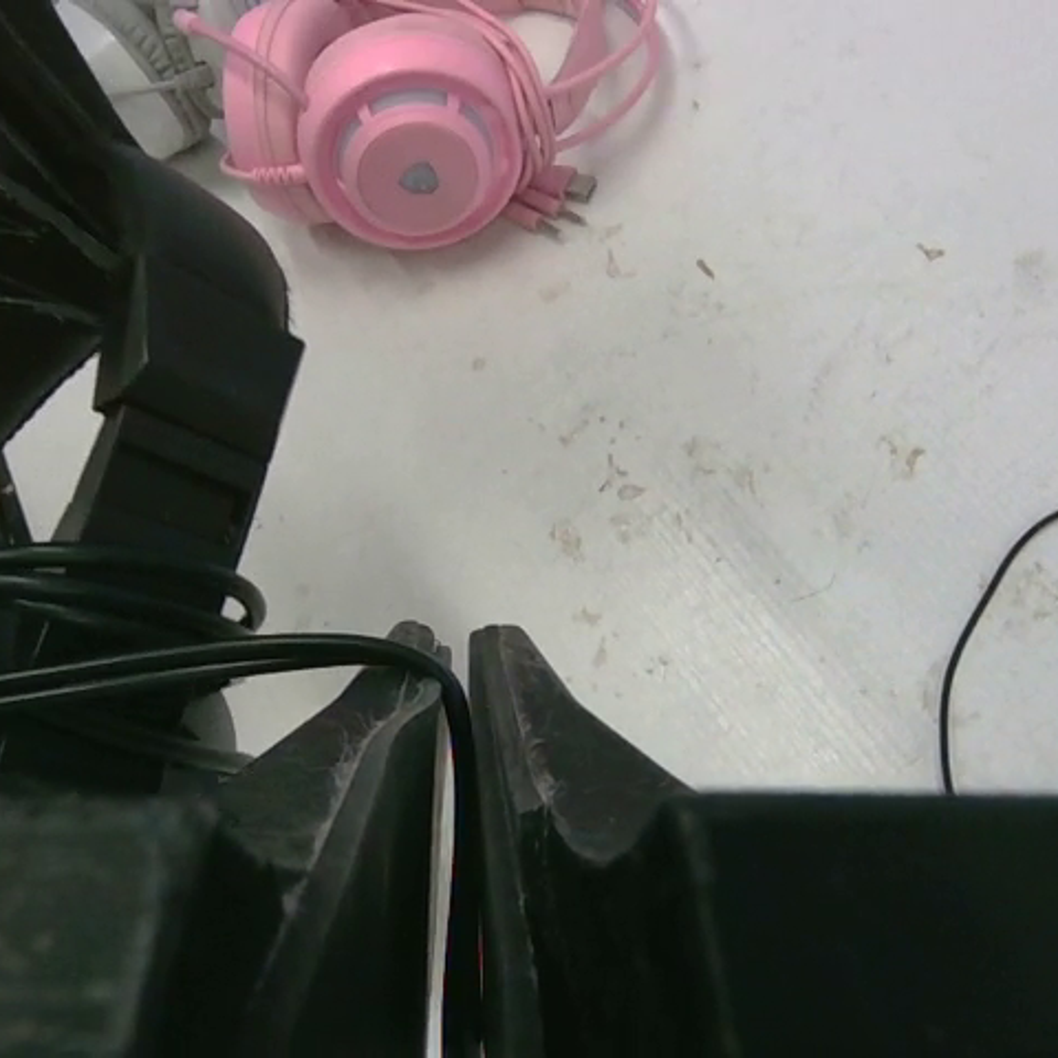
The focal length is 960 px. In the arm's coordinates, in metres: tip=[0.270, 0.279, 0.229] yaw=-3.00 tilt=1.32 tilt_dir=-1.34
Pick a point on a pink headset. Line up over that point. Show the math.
Pink headset: pixel (395, 120)
Going straight down, the gripper lands at: (659, 830)
Offset right in the picture ≈ -0.075 m
Offset up in the picture ≈ 0.275 m
Picture right, in the arm's axes = (cos(yaw), sin(yaw)) = (cos(-3.00), sin(-3.00)) = (-0.990, -0.141)
Picture up, in the arm's axes = (-sin(yaw), cos(yaw)) = (0.141, -0.990)
Move = offset right × picture right + offset up × picture up = -0.075 × (-0.990, -0.141) + 0.275 × (0.141, -0.990) = (0.113, -0.262) m
Goal = tip + move = (0.270, 0.279) + (0.113, -0.262) = (0.383, 0.017) m
Length of the move = √(0.113² + (-0.262)²) = 0.285 m
Lined up before moving (within 0.02 m)? 0.285 ≥ 0.02, so no
